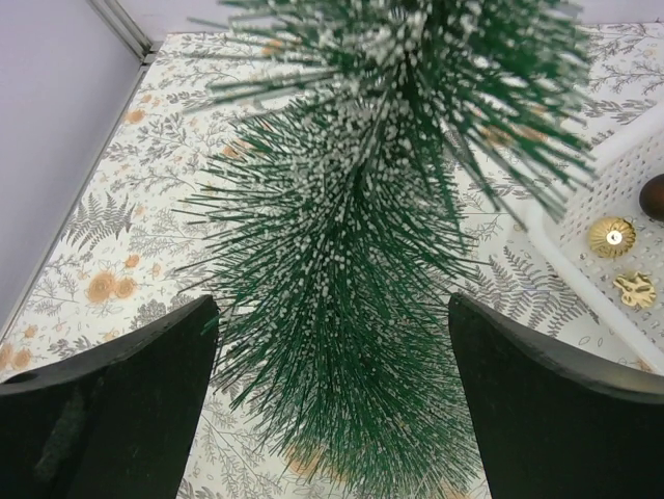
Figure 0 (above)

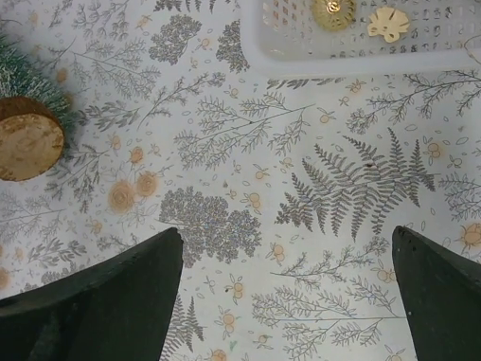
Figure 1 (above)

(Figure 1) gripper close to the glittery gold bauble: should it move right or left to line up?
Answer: Right.
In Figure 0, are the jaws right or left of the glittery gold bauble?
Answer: Left.
